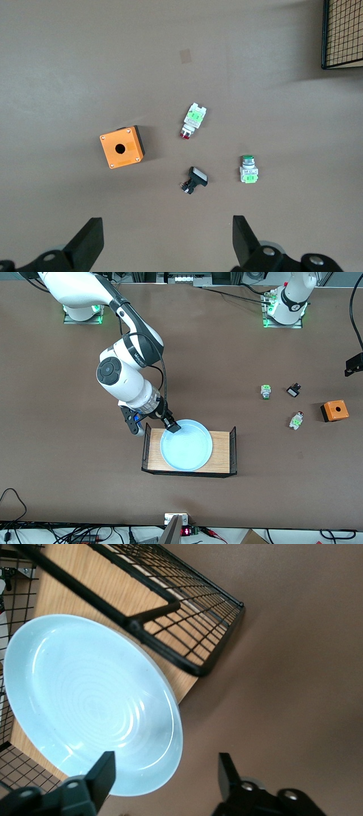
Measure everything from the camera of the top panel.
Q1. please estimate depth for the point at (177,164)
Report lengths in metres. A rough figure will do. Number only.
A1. 0.55

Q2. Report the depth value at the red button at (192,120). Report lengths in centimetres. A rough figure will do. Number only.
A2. 50

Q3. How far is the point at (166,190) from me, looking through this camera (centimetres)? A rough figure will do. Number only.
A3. 56

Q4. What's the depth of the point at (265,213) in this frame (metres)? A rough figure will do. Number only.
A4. 0.57

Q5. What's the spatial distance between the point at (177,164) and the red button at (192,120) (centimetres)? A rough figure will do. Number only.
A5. 12

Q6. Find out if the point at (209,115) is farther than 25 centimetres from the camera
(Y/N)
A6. Y.

